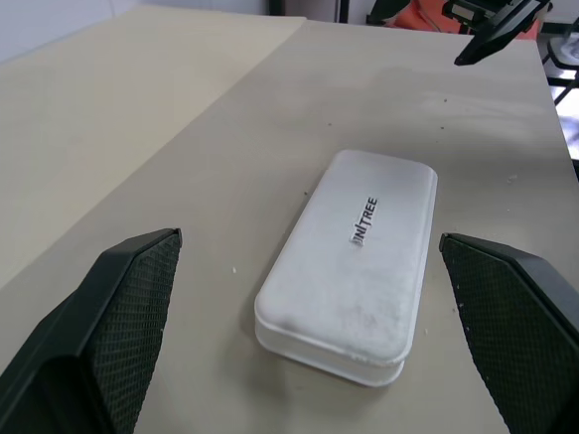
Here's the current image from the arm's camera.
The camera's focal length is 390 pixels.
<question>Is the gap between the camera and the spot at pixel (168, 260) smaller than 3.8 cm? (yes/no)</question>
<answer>No.</answer>
